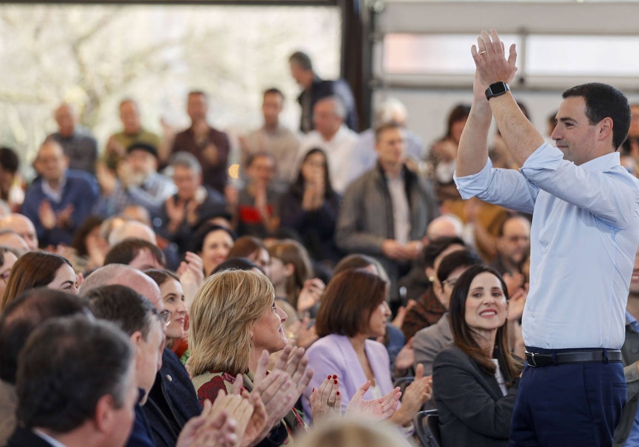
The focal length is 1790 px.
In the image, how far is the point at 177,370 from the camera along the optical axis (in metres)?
5.59

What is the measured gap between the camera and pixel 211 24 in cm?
1799

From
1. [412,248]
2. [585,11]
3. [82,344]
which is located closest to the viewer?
[82,344]

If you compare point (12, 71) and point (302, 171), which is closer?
point (302, 171)

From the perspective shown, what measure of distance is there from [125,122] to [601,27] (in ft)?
14.7

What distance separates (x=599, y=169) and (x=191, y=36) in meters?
12.7

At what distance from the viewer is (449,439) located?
6.97 m

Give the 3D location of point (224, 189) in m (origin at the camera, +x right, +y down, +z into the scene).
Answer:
(-0.84, -0.31, 15.84)

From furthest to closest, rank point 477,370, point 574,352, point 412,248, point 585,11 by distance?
1. point 585,11
2. point 412,248
3. point 477,370
4. point 574,352

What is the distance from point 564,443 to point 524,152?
36.1 inches

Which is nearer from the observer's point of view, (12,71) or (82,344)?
(82,344)

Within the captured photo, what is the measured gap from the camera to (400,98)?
16870mm

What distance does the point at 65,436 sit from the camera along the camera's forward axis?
375 cm

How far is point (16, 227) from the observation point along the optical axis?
435 inches

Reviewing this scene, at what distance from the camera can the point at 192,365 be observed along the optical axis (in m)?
5.96

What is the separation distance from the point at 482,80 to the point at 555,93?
1094 cm

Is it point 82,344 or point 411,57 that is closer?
point 82,344

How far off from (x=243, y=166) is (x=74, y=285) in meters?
9.28

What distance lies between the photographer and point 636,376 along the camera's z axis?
21.6 ft

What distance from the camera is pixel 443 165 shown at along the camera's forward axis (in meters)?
14.4

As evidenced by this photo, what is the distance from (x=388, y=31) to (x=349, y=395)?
380 inches

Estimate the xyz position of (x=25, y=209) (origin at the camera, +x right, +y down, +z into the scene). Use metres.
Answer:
(-2.45, -0.11, 14.85)

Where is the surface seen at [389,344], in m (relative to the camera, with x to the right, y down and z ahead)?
(0.35, 0.60, 8.91)
